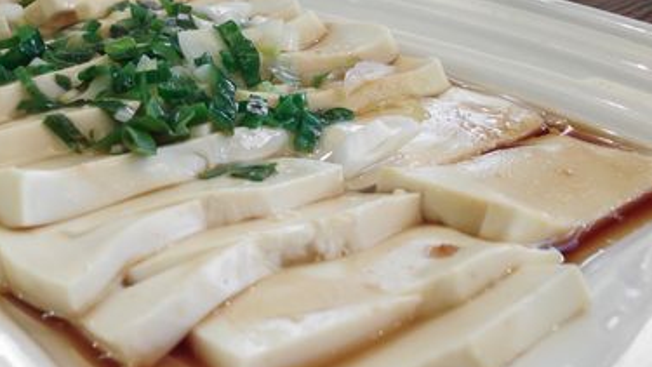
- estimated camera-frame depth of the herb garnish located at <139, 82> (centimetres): 25
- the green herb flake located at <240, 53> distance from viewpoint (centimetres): 27
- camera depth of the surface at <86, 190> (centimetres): 22
